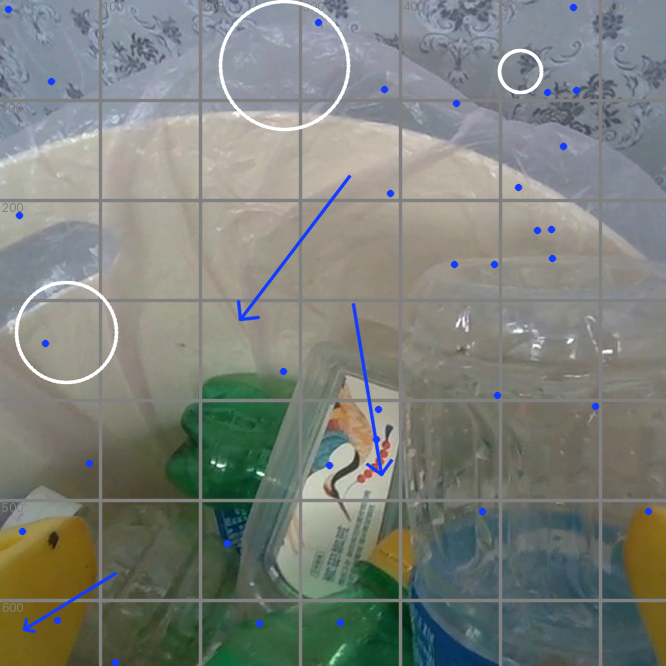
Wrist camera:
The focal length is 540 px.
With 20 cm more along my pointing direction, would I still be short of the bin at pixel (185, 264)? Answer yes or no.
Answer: no
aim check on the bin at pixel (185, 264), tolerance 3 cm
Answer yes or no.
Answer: no
